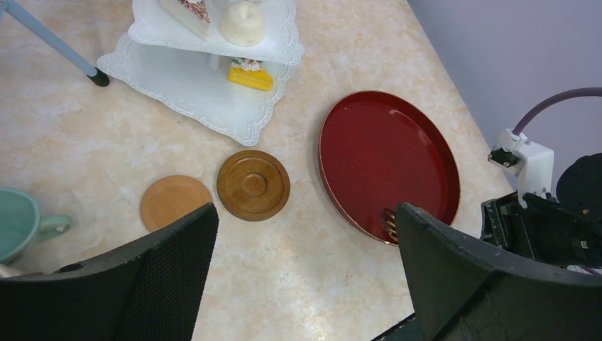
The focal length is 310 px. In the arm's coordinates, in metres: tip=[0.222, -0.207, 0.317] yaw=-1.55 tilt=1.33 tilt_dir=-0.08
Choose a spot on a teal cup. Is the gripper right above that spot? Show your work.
Teal cup: pixel (18, 211)
Going straight down, the gripper lands at: (220, 275)
Error right in the picture ≈ -0.220 m
Error up in the picture ≈ 0.051 m
Picture right, in the arm's axes = (cos(yaw), sin(yaw)) = (cos(-1.55), sin(-1.55)) = (0.021, -1.000)
Picture up, in the arm's axes = (-sin(yaw), cos(yaw)) = (1.000, 0.021)
Move = error right · picture right + error up · picture up = -0.220 · (0.021, -1.000) + 0.051 · (1.000, 0.021) = (0.046, 0.221) m
New position = tip + move = (0.222, -0.207) + (0.046, 0.221) = (0.268, 0.014) m
Length of the move = √(0.046² + 0.221²) = 0.226 m
Lined up (within 0.02 m)? 0.226 ≥ 0.02, so no
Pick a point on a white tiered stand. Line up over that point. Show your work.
White tiered stand: pixel (170, 64)
Going straight down, the gripper lands at: (220, 275)
Error right in the picture ≈ -0.117 m
Error up in the picture ≈ 0.307 m
Picture right, in the arm's axes = (cos(yaw), sin(yaw)) = (cos(-1.55), sin(-1.55)) = (0.021, -1.000)
Picture up, in the arm's axes = (-sin(yaw), cos(yaw)) = (1.000, 0.021)
Move = error right · picture right + error up · picture up = -0.117 · (0.021, -1.000) + 0.307 · (1.000, 0.021) = (0.305, 0.123) m
New position = tip + move = (0.222, -0.207) + (0.305, 0.123) = (0.527, -0.084) m
Length of the move = √(0.305² + 0.123²) = 0.329 m
Lined up before the move (within 0.02 m)? 0.329 ≥ 0.02, so no
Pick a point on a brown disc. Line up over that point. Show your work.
Brown disc: pixel (253, 182)
Going straight down, the gripper lands at: (220, 275)
Error right in the picture ≈ 0.032 m
Error up in the picture ≈ 0.133 m
Picture right, in the arm's axes = (cos(yaw), sin(yaw)) = (cos(-1.55), sin(-1.55)) = (0.021, -1.000)
Picture up, in the arm's axes = (-sin(yaw), cos(yaw)) = (1.000, 0.021)
Move = error right · picture right + error up · picture up = 0.032 · (0.021, -1.000) + 0.133 · (1.000, 0.021) = (0.134, -0.029) m
New position = tip + move = (0.222, -0.207) + (0.134, -0.029) = (0.356, -0.236) m
Length of the move = √(0.134² + (-0.029)²) = 0.137 m
Lined up before the move (within 0.02 m)? 0.137 ≥ 0.02, so no
